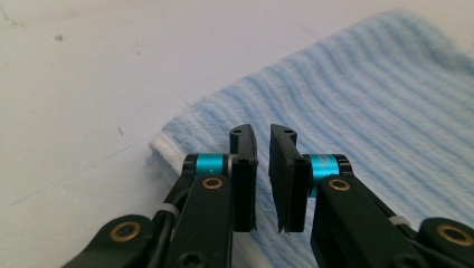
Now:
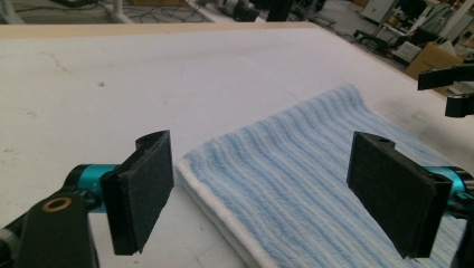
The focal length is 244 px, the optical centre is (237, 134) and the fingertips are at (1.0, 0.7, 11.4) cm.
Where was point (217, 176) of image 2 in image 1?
[208, 140]
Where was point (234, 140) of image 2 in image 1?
[235, 93]
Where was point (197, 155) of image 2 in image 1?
[181, 122]
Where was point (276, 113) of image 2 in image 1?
[289, 55]
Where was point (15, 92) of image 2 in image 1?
out of view
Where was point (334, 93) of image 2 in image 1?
[375, 21]
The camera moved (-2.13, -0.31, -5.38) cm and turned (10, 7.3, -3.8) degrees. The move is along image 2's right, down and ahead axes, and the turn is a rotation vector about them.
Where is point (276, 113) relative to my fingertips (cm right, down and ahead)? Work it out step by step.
Match in image 1: (289, 55)
Lens distortion: small
With the camera's turn undone = (289, 55) rotated by (-10, -7.3, 3.8) degrees = (259, 103)
Shift in x = 259 - 276 = -17 px
Pixels from centre = 259 - 237 = 22 px
Depth = (focal length × move right - pixels from centre × move ahead) / shift = (244 × (-2.13) - 22 × (-5.38)) / (-17) = (-519.72 - (-118.36)) / (-17) = -401.36 / (-17) = 23.6 cm
Right of the camera = (x - centre x) × depth / focal length = (276 - 237) × 23.6 / 244 = 3.8 cm
Down from the camera = (y - centre y) × depth / focal length = (113 - 134) × 23.6 / 244 = -2.0 cm
Offset = (right, down, depth) - fingertips = (3.8, -2.0, 23.6) - (1.0, 0.7, 11.4) = (2.8, -2.7, 12.2) cm
Between the fingers? no
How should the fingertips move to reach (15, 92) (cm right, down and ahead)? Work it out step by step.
Match in image 1: out of view, so can't triangulate
Depth by eye ≈ 18.4 cm
Right of the camera ≈ -17.0 cm
Down from the camera ≈ -3.2 cm
Offset = (right, down, depth) - fingertips = (-17.0, -3.2, 18.4) - (1.0, 0.7, 11.4) = (-18.0, -3.9, 7.0) cm
Between the fingers? no
